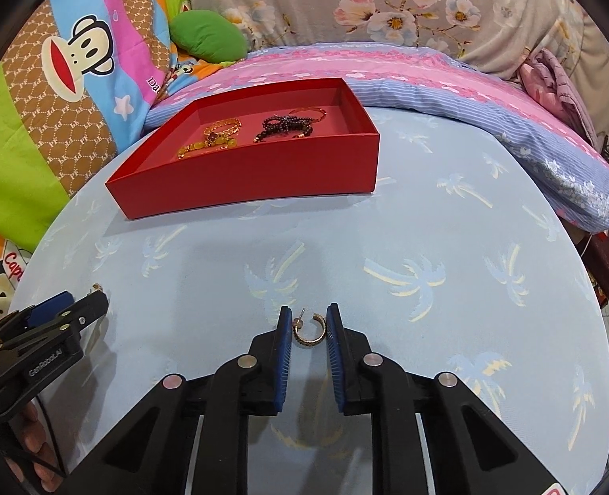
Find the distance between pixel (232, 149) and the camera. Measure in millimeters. Close to 155 mm.
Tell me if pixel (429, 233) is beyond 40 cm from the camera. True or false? false
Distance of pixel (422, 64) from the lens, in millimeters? 546 mm from the camera.
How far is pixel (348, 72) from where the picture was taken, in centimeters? Looks like 40.5 cm.
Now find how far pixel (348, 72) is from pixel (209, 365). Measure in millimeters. About 531 mm, straight-line.
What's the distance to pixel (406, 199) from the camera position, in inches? I'd estimate 7.1 in.
